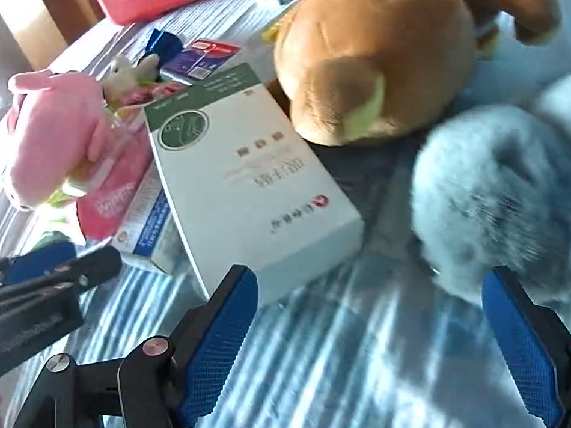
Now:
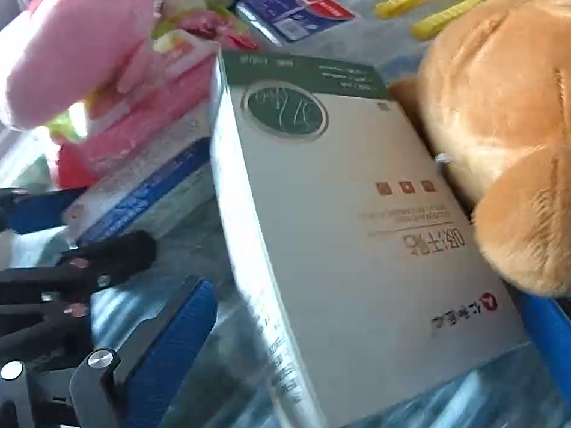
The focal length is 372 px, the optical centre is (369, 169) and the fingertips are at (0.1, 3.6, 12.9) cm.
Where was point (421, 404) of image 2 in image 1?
[332, 278]
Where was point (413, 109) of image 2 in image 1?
[279, 90]
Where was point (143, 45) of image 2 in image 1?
[99, 124]
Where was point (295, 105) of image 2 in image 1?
[188, 122]
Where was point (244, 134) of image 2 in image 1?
[161, 155]
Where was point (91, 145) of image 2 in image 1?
[97, 197]
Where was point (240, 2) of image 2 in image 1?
[161, 69]
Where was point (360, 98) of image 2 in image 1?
[232, 95]
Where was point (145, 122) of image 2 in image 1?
[132, 164]
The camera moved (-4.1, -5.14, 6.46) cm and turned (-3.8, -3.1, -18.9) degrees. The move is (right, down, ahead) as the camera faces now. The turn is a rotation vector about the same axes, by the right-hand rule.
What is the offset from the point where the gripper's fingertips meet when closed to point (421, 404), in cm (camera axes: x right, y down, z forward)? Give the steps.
Match in image 1: (332, 278)
Lens distortion: too large to triangulate
Depth ≈ 11.6 cm
Right of the camera ≈ 1.9 cm
Down from the camera ≈ 8.6 cm
Offset = (right, down, depth) - fingertips = (1.9, 8.6, 11.6) - (0.1, 3.6, 12.9) = (1.8, 5.0, -1.3) cm
Would closing now pinch that exact spot? no
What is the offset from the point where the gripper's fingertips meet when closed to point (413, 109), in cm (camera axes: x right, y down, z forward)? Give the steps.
Match in image 1: (279, 90)
Lens distortion: small
With the camera's turn undone = (279, 90) rotated by (3.8, 3.1, 18.9) degrees = (333, 43)
Disparity in x = 333 - 413 = -80 px
Pixels from centre = 333 - 369 = -36 px
Depth = (focal length × move right - pixels from centre × move ahead) / disparity = (372 × (-4.1) - (-36) × 6.46) / (-80) = (-1525.2 - (-232.56)) / (-80) = -1292.64 / (-80) = 16.2 cm
Right of the camera = (x - centre x) × depth / focal length = (413 - 369) × 16.2 / 372 = 1.9 cm
Down from the camera = (y - centre y) × depth / focal length = (109 - 169) × 16.2 / 372 = -2.6 cm
Offset = (right, down, depth) - fingertips = (1.9, -2.6, 16.2) - (0.1, 3.6, 12.9) = (1.8, -6.2, 3.3) cm
Would closing now pinch that exact spot? no
